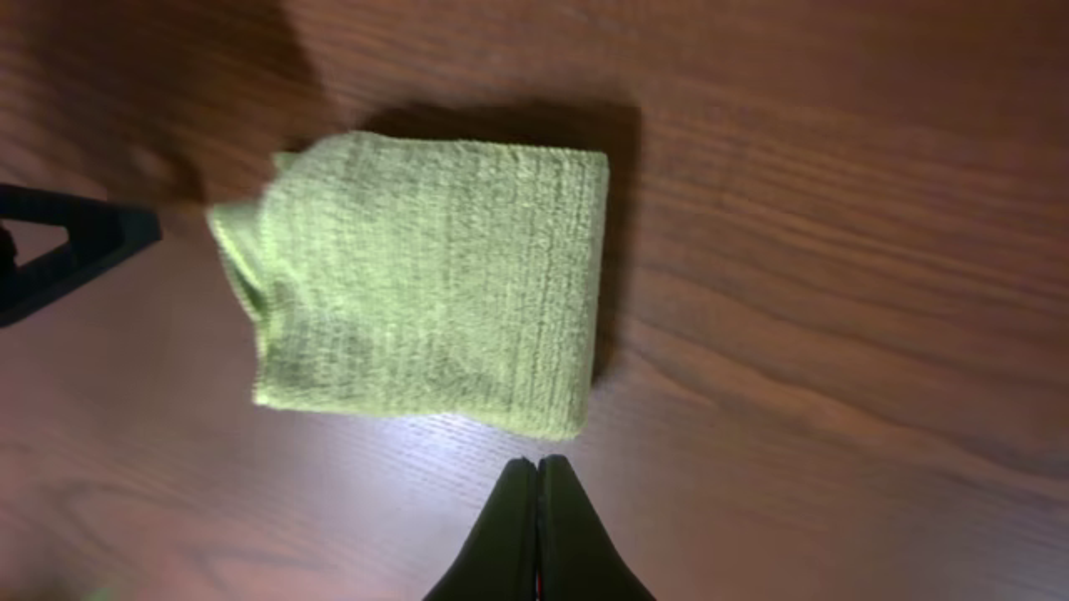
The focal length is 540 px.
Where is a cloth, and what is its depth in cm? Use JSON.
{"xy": [410, 252], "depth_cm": 20.9}
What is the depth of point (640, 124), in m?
0.216
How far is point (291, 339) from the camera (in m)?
0.233
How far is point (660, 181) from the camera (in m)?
0.221
